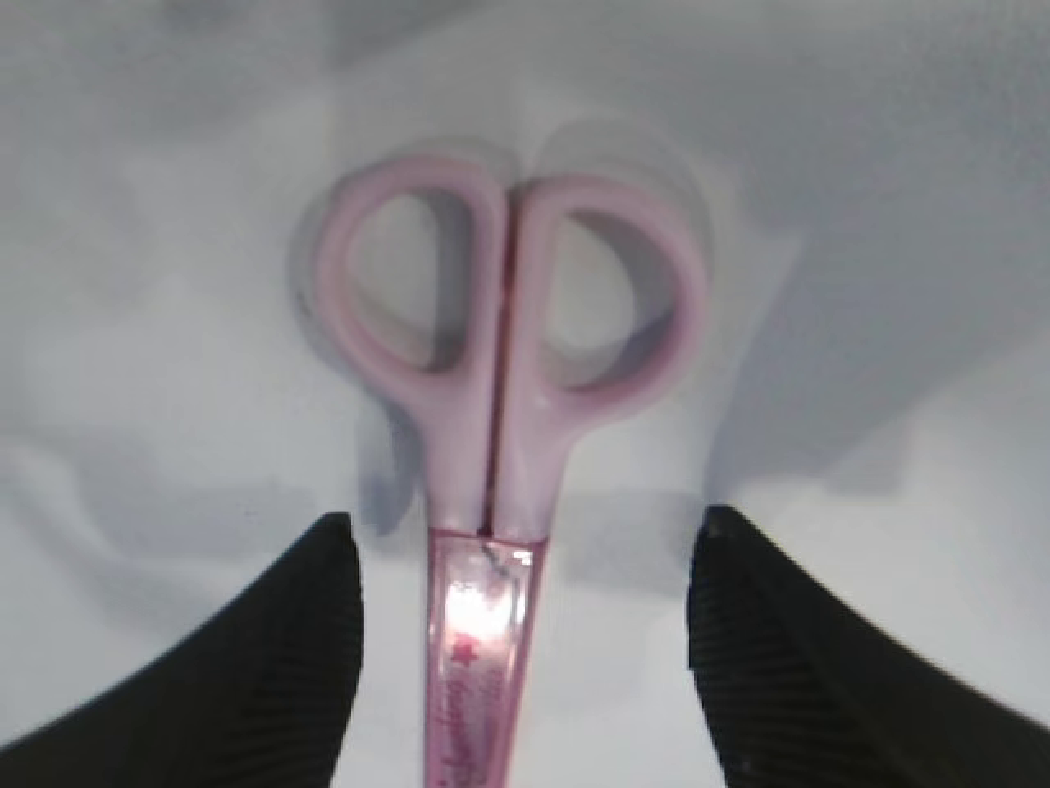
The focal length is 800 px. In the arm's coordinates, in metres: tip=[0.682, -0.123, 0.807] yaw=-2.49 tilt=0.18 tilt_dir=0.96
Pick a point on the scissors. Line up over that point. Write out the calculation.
Scissors: pixel (491, 435)
Spot straight below the gripper: (520, 533)
Gap right in the picture ≈ -0.004 m
Gap up in the picture ≈ 0.019 m
Picture right, in the arm's axes = (cos(yaw), sin(yaw)) = (cos(-2.49), sin(-2.49)) = (-0.795, -0.606)
Picture up, in the arm's axes = (-sin(yaw), cos(yaw)) = (0.606, -0.795)
Move = gap right × picture right + gap up × picture up = -0.004 × (-0.795, -0.606) + 0.019 × (0.606, -0.795) = (0.015, -0.013) m
New position = tip + move = (0.682, -0.123) + (0.015, -0.013) = (0.697, -0.136) m
Length of the move = √(0.015² + (-0.013)²) = 0.01985 m
Lined up to begin with (within 0.02 m)? 0.01985 < 0.02, so yes
